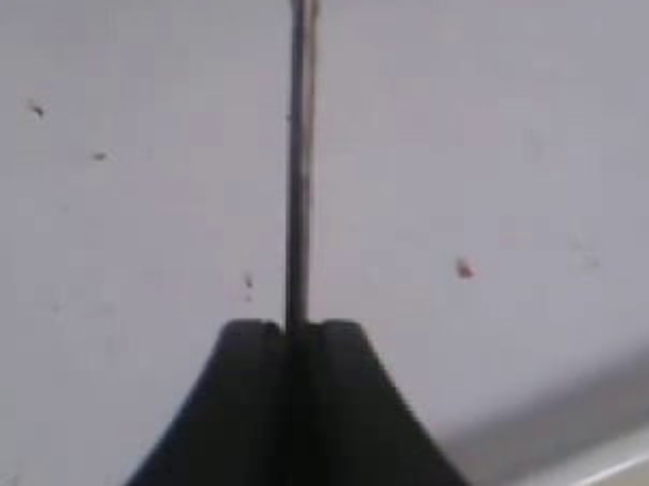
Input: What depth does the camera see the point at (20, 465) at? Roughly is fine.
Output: about 25 centimetres
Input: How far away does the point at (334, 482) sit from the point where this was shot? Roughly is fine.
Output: about 9 centimetres
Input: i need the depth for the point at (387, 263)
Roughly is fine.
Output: about 25 centimetres
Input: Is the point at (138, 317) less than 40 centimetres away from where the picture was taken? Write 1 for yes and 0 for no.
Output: 1
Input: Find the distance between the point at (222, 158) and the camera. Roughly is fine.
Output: about 26 centimetres
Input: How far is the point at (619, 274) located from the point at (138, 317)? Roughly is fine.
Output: about 11 centimetres
